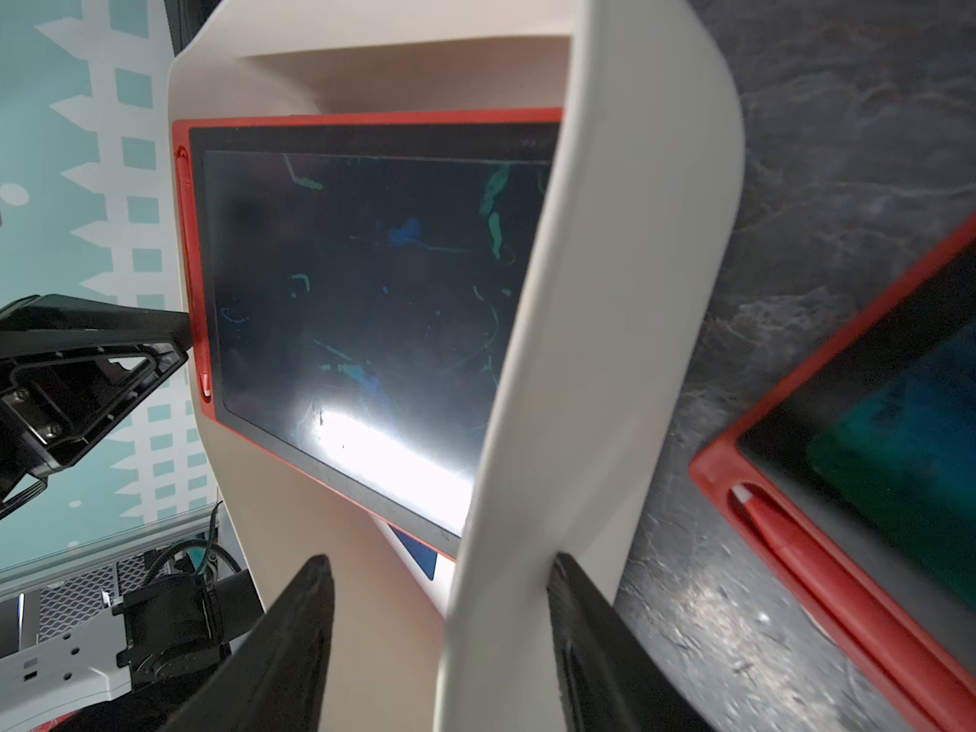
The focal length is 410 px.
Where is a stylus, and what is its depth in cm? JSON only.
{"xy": [924, 679], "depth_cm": 8.5}
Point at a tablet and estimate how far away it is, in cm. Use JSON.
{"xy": [359, 224], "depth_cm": 14.4}
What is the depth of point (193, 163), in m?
0.200
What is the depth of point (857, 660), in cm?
9.4
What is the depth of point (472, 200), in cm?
11.8
